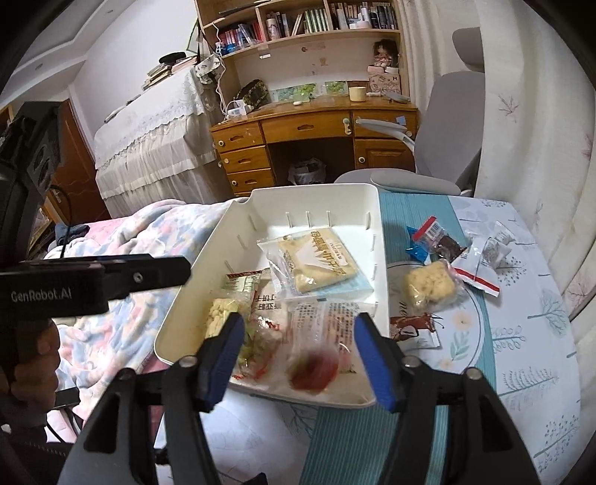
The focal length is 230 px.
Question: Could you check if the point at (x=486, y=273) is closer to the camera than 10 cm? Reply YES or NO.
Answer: NO

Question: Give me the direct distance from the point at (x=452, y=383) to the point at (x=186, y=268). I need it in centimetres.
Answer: 14.6 cm

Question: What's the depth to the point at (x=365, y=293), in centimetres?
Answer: 30.6 cm

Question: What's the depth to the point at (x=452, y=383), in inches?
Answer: 2.3 in

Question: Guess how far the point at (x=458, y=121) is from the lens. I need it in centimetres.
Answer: 47.5 cm

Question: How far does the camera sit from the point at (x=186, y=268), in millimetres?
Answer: 127 mm

